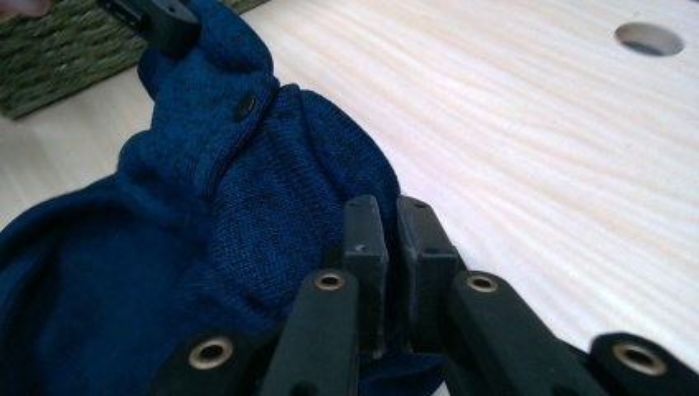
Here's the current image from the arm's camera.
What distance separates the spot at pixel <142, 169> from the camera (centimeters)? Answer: The spot at pixel <142, 169> sits about 12.5 centimeters away.
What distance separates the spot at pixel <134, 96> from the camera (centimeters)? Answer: The spot at pixel <134, 96> sits about 29.4 centimeters away.
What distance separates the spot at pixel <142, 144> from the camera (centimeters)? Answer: The spot at pixel <142, 144> sits about 12.7 centimeters away.
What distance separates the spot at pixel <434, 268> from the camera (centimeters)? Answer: The spot at pixel <434, 268> sits about 7.3 centimeters away.
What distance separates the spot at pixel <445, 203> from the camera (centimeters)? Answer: The spot at pixel <445, 203> sits about 21.5 centimeters away.
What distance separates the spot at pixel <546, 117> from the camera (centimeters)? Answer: The spot at pixel <546, 117> sits about 25.0 centimeters away.
